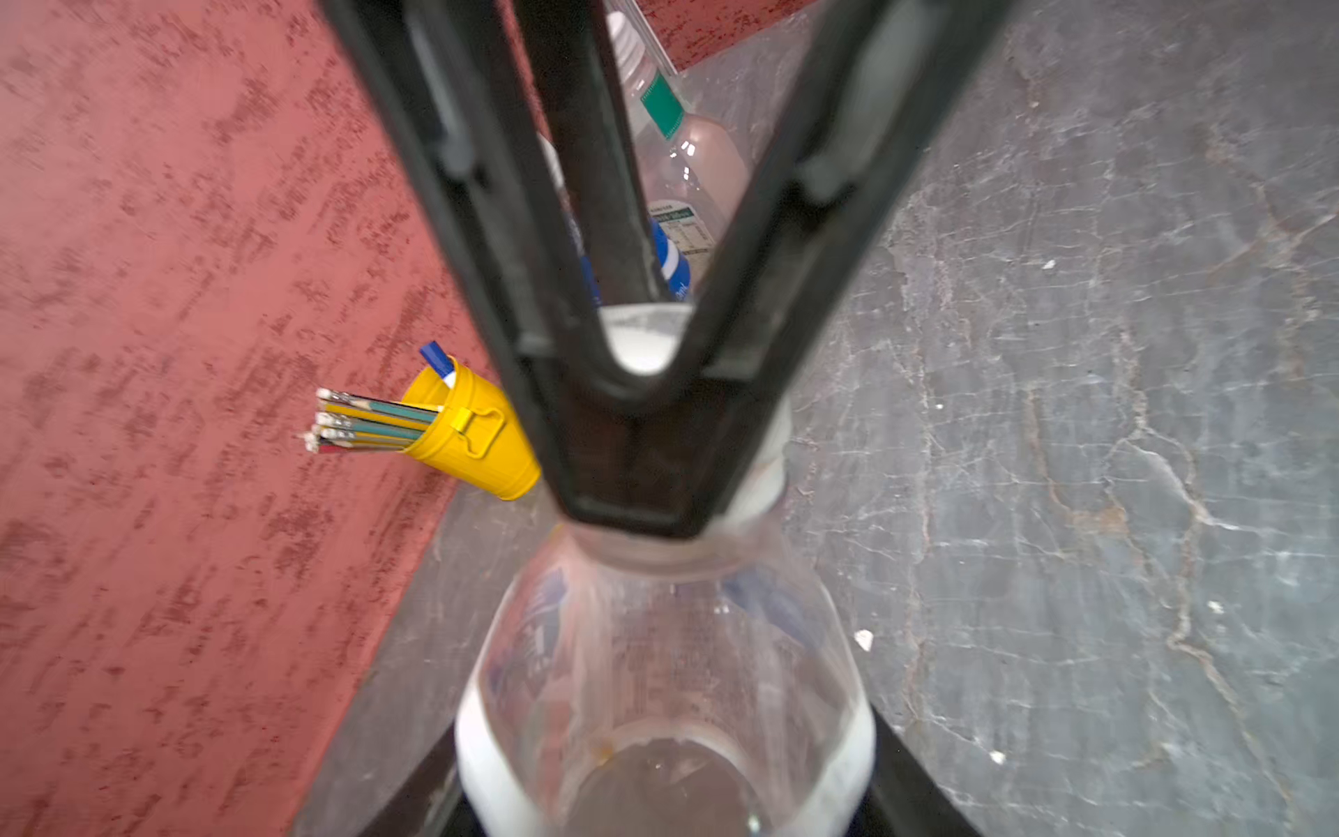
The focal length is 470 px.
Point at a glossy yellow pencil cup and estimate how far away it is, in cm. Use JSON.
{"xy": [476, 446], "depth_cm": 41.6}
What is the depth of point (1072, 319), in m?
0.246
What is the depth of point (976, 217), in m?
0.305
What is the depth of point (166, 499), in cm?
40.7
